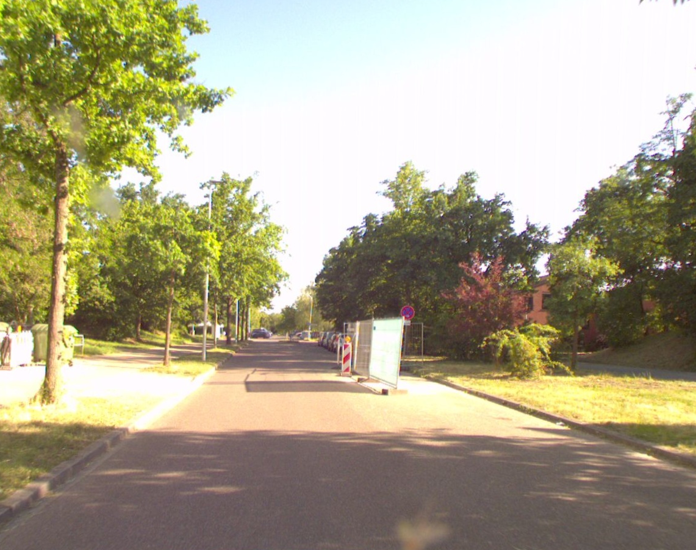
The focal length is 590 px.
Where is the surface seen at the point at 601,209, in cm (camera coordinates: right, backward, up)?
(1488, -3853, 373)

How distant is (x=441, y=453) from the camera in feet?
25.2

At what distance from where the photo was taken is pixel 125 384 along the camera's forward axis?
15.6 metres

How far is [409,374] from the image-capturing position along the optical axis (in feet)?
79.2

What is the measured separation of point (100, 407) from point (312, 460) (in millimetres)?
5349

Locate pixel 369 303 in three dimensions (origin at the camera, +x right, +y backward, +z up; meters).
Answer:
(1.30, -46.58, -2.26)

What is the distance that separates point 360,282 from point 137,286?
1816 centimetres

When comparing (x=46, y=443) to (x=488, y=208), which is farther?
(x=488, y=208)

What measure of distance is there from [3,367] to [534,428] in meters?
14.9

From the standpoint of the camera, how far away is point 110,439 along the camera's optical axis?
7.63m

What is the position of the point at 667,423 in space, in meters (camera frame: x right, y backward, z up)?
(5.36, -10.79, -2.56)

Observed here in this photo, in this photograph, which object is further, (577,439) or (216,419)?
(216,419)

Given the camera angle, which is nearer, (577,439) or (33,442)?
(33,442)

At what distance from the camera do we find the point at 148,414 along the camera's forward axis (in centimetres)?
1018

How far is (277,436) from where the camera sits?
8535 mm

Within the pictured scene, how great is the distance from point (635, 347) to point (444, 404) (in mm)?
26052

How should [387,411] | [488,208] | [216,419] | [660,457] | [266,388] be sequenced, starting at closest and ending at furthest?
[660,457], [216,419], [387,411], [266,388], [488,208]

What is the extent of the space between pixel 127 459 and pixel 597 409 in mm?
9452

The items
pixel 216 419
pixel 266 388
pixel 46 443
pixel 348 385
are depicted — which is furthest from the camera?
pixel 348 385

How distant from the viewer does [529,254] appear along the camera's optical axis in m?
37.6

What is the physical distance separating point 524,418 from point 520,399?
2.64m

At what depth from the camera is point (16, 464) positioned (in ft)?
18.8

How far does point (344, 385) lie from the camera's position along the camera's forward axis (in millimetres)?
17047
